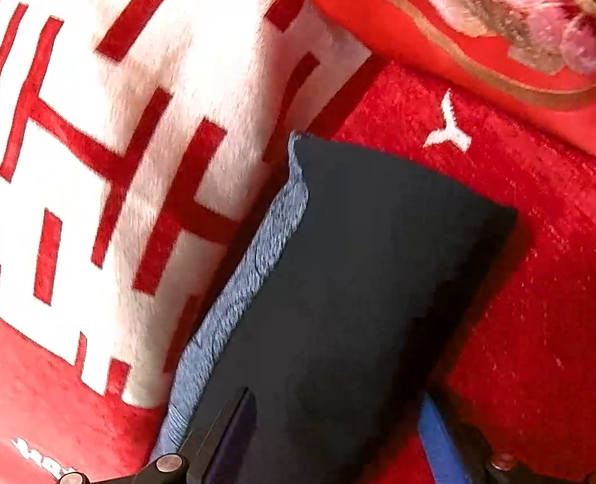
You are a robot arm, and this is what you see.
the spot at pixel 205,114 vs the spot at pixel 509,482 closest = the spot at pixel 509,482
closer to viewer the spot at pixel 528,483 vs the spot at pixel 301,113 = the spot at pixel 528,483
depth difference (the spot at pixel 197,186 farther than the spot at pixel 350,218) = 5 cm
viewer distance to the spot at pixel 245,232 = 24 cm
